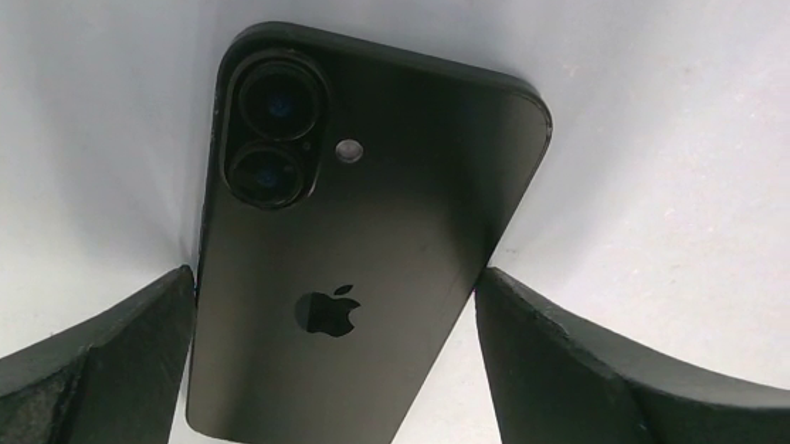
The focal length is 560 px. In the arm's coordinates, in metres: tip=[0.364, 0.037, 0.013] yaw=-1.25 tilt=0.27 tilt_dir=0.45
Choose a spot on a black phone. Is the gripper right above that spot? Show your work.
Black phone: pixel (351, 285)
Where the gripper would land: (334, 284)
Offset right in the picture: about 0.004 m
Offset up in the picture: about 0.003 m
Picture right, in the arm's axes = (cos(yaw), sin(yaw)) = (cos(-1.25), sin(-1.25)) = (0.315, -0.949)
Picture up, in the arm's axes = (-sin(yaw), cos(yaw)) = (0.949, 0.315)
Move = offset right * picture right + offset up * picture up = 0.004 * (0.315, -0.949) + 0.003 * (0.949, 0.315) = (0.004, -0.003) m
Target = tip + move = (0.364, 0.037) + (0.004, -0.003) = (0.368, 0.034) m
Distance to move = sqrt(0.004^2 + (-0.003)^2) = 0.005 m
Lined up (within 0.02 m)? 0.005 < 0.02, so yes
